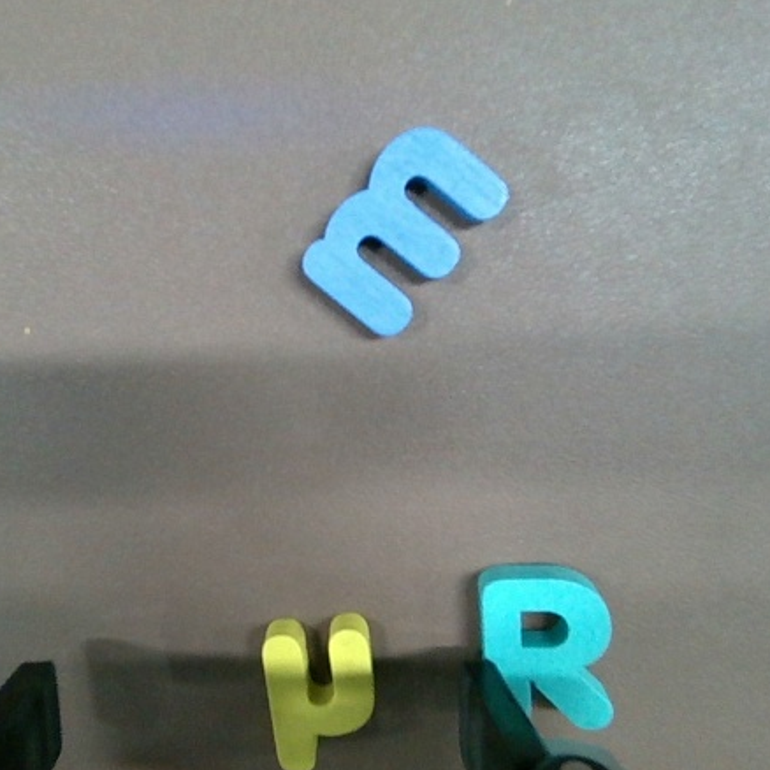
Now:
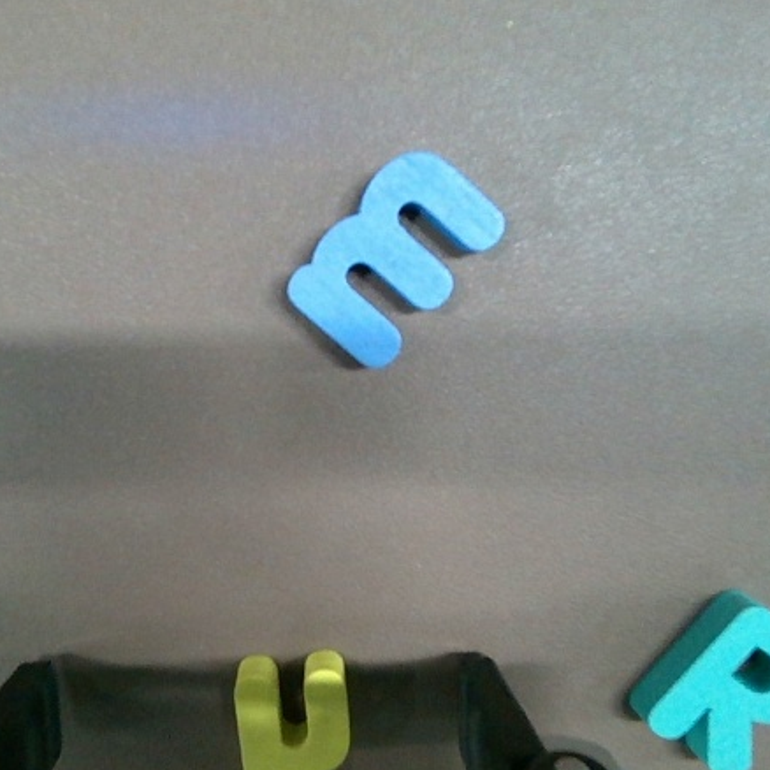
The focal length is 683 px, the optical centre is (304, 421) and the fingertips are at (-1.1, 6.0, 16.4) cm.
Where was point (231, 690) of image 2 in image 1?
[259, 653]
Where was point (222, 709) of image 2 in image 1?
[252, 672]
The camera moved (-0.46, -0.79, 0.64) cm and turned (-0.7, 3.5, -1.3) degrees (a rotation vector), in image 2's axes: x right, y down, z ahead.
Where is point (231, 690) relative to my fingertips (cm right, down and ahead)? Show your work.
In image 1: (259, 653)
Lens distortion: small
Corrected for the turn = (259, 653) rotated by (0.7, -3.5, 1.3) degrees = (212, 644)
Shift in y = 644 - 690 = -46 px
Pixels from centre = 644 - 421 = 223 px
Depth = (focal length * move down - pixels from centre * move ahead) / shift = (683 * (-0.79) - 223 * 0.64) / (-46) = (-539.57 - 142.72) / (-46) = -682.29 / (-46) = 14.8 cm
Right of the camera = (x - centre x) * depth / focal length = (231 - 304) * 14.8 / 683 = -1.6 cm
Down from the camera = (y - centre y) * depth / focal length = (690 - 421) * 14.8 / 683 = 5.8 cm
Offset = (right, down, depth) - fingertips = (-1.6, 5.8, 14.8) - (-1.1, 6.0, 16.4) = (-0.5, -0.2, -1.6) cm
Between the fingers? yes
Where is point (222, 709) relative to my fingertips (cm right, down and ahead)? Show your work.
In image 1: (252, 672)
Lens distortion: small
Corrected for the turn = (252, 672) rotated by (0.7, -3.5, 1.3) degrees = (204, 663)
Shift in y = 663 - 709 = -46 px
Pixels from centre = 663 - 421 = 242 px
Depth = (focal length * move down - pixels from centre * move ahead) / shift = (683 * (-0.79) - 242 * 0.64) / (-46) = (-539.57 - 154.88) / (-46) = -694.45 / (-46) = 15.1 cm
Right of the camera = (x - centre x) * depth / focal length = (222 - 304) * 15.1 / 683 = -1.8 cm
Down from the camera = (y - centre y) * depth / focal length = (709 - 421) * 15.1 / 683 = 6.4 cm
Offset = (right, down, depth) - fingertips = (-1.8, 6.4, 15.1) - (-1.1, 6.0, 16.4) = (-0.7, 0.4, -1.3) cm
Between the fingers? yes
